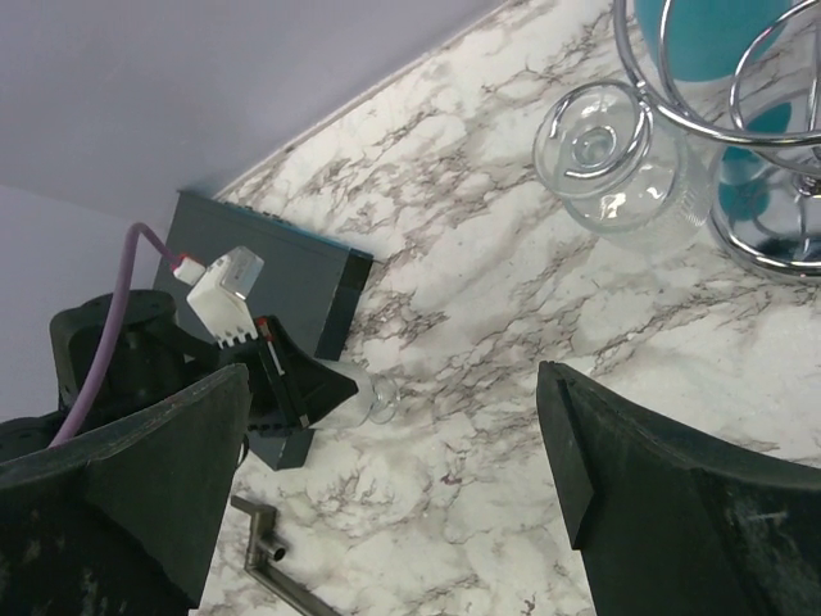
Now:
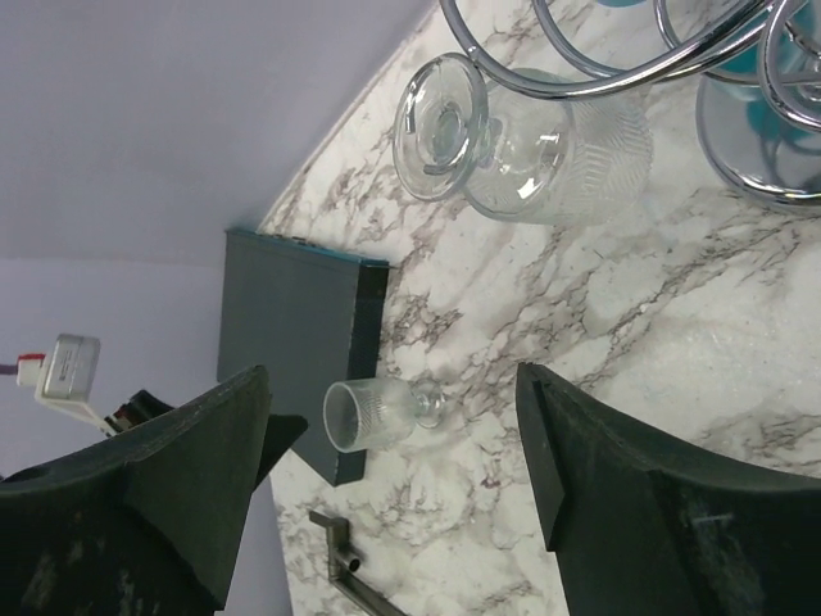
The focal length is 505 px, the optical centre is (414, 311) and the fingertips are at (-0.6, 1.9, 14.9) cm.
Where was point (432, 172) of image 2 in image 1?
[572, 176]
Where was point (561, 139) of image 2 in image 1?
[673, 176]
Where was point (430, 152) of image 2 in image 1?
[574, 158]
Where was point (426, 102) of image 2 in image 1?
[581, 115]
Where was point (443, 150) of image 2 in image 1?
[587, 160]
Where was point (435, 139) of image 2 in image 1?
[579, 149]
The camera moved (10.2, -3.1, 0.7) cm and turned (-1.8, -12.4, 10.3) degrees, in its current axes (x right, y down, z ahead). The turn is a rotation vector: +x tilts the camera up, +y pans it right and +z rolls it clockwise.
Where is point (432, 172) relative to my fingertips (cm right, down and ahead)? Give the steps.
Match in image 1: (572, 176)
Lens distortion: small
With the camera's turn undone = (572, 176) rotated by (1.8, 12.4, -10.3) degrees = (672, 106)
Disparity in x = 672 - 432 = 240 px
Pixels from centre = 672 - 414 = 258 px
Depth = (focal length * move right - pixels from centre * move ahead) / disparity = (505 * 10.2 - 258 * 0.7) / 240 = (5151 - 180.6) / 240 = 4970.4 / 240 = 20.7 cm
Right of the camera = (x - centre x) * depth / focal length = (432 - 414) * 20.7 / 505 = 0.7 cm
Down from the camera = (y - centre y) * depth / focal length = (172 - 311) * 20.7 / 505 = -5.7 cm
Offset = (right, down, depth) - fingertips = (0.7, -5.7, 20.7) - (-0.6, 1.9, 14.9) = (1.3, -7.6, 5.8) cm
If I closed now, would that point be between the fingertips? no
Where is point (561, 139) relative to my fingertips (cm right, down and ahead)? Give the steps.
Match in image 1: (673, 176)
Lens distortion: small
With the camera's turn undone = (673, 176) rotated by (1.8, 12.4, -10.3) degrees = (798, 75)
Disparity in x = 798 - 561 = 237 px
Pixels from centre = 798 - 414 = 384 px
Depth = (focal length * move right - pixels from centre * move ahead) / disparity = (505 * 10.2 - 384 * 0.7) / 237 = (5151 - 268.8) / 237 = 4882.2 / 237 = 20.6 cm
Right of the camera = (x - centre x) * depth / focal length = (561 - 414) * 20.6 / 505 = 6.0 cm
Down from the camera = (y - centre y) * depth / focal length = (139 - 311) * 20.6 / 505 = -7.0 cm
Offset = (right, down, depth) - fingertips = (6.0, -7.0, 20.6) - (-0.6, 1.9, 14.9) = (6.6, -8.9, 5.7) cm
If I closed now, would that point be between the fingertips? no
